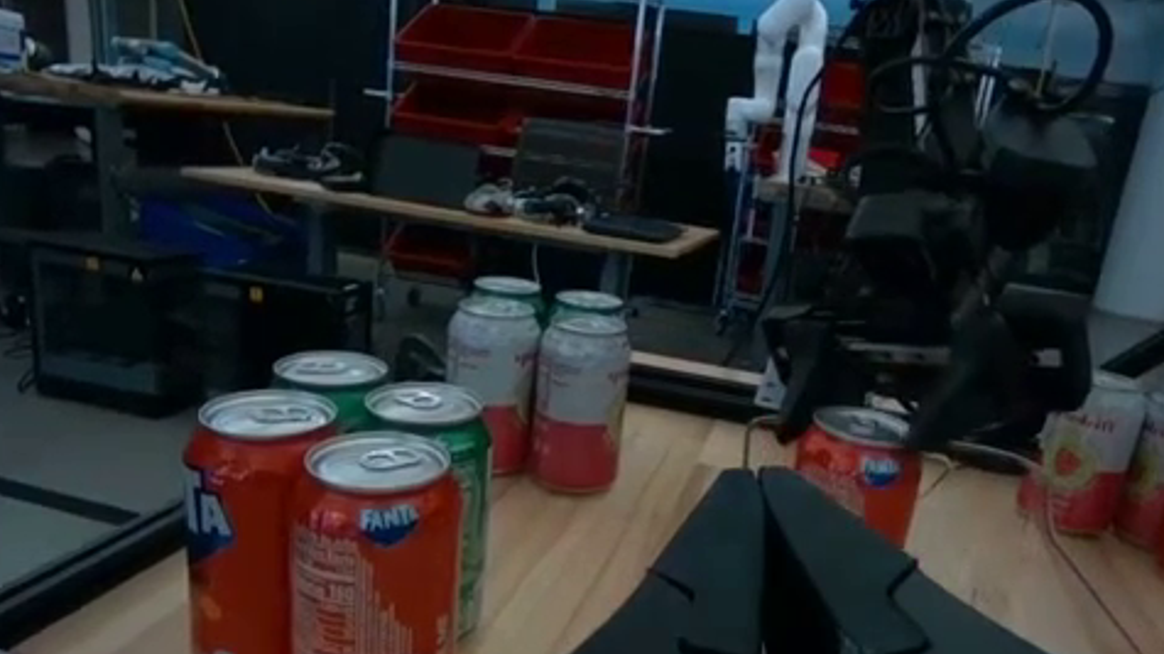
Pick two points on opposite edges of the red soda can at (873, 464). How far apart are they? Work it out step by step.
Real span ~ 5.9 cm
Edge pixels: (815, 422), (914, 494)
Span in pixels = sqrt((914 - 815)**2 + (494 - 422)**2) = 122 px
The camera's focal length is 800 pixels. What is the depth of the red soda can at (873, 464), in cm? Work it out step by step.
Depth = focal length * real span / span in pixels = 800 * 5.9 / 122 = 38.7 cm
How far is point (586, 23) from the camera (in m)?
3.623
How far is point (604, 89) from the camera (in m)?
3.528
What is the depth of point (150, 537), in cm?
42.9
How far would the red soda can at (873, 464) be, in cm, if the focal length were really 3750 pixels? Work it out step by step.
Depth = focal length * real span / span in pixels = 3750 * 5.9 / 122 = 181.4 cm
